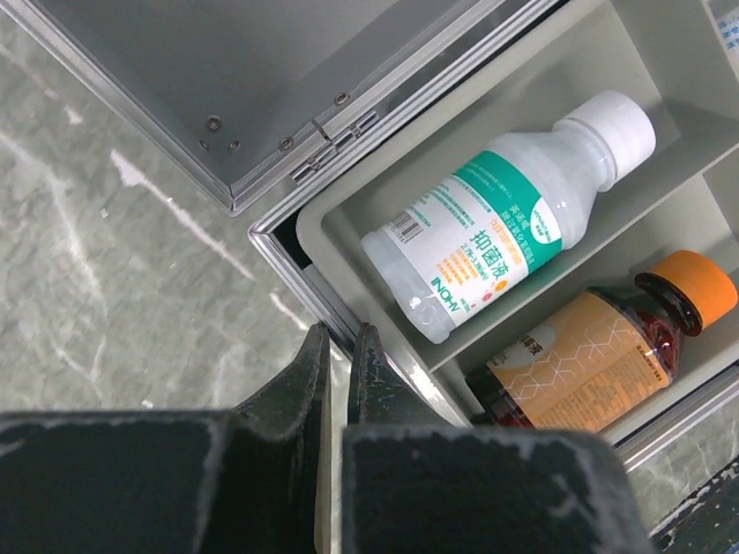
For the spot at pixel (513, 89) and the spot at pixel (225, 269), which is farther from the camera?

The spot at pixel (225, 269)

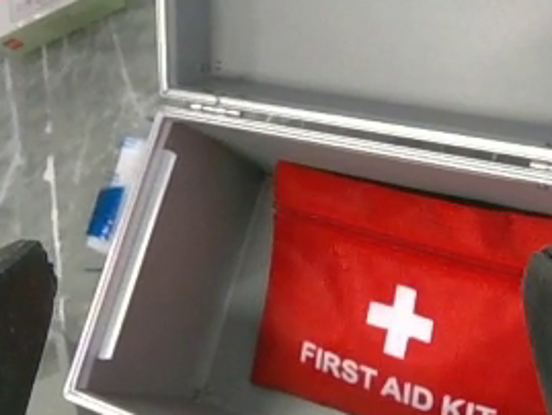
For the spot at pixel (421, 77) and the spot at pixel (33, 66), which is farther from the camera?

The spot at pixel (33, 66)

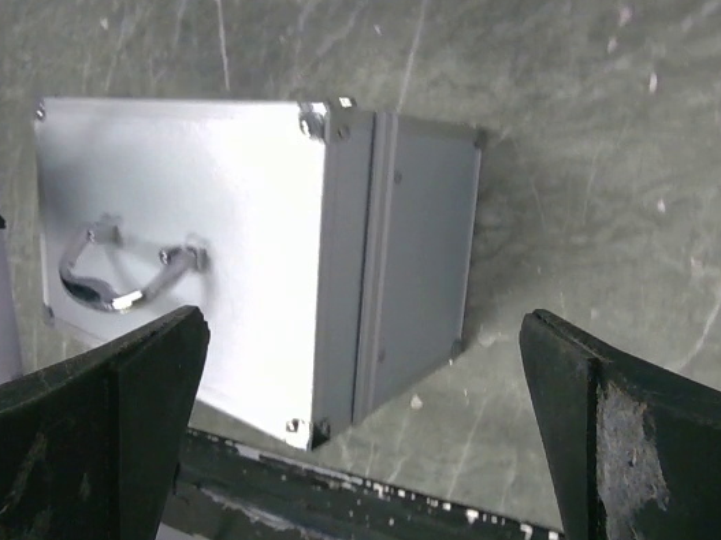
For the spot at pixel (162, 509) and the spot at pixel (111, 369), which is farther from the camera?

The spot at pixel (162, 509)

